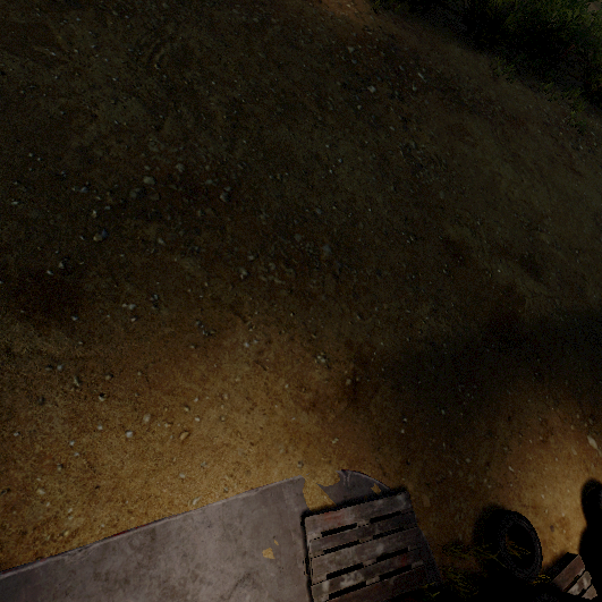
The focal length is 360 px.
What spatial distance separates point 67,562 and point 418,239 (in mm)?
5310

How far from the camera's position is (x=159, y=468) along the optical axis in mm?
3119

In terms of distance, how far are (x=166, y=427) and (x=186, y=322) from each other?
101 cm

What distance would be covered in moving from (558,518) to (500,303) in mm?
3030

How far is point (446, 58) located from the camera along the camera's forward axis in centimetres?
887

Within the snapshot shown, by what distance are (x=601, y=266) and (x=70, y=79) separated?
32.4 ft

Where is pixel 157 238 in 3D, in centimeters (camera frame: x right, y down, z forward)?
(-150, -65, 389)

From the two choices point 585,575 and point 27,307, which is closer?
point 27,307

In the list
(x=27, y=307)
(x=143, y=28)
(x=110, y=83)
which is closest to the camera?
(x=27, y=307)

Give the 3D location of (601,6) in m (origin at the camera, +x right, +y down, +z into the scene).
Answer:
(21.16, -20.70, 24.91)

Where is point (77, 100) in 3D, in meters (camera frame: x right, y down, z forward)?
(-2.46, -2.22, 4.18)

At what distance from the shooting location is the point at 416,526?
3.60 meters

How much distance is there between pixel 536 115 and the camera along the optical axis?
32.1 ft

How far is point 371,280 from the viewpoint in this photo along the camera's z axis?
15.7 feet

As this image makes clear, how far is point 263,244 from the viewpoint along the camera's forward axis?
4.35 metres

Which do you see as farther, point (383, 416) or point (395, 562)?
point (383, 416)

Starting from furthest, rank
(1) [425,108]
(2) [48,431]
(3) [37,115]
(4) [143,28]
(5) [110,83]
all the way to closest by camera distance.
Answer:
(1) [425,108] > (4) [143,28] > (5) [110,83] > (3) [37,115] > (2) [48,431]

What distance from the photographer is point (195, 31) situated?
5.43 metres

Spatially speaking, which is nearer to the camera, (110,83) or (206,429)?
(206,429)

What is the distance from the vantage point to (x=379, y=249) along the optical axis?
506cm

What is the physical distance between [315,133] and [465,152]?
3.51 m

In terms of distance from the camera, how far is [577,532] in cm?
452

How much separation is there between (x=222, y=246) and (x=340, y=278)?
1493 millimetres
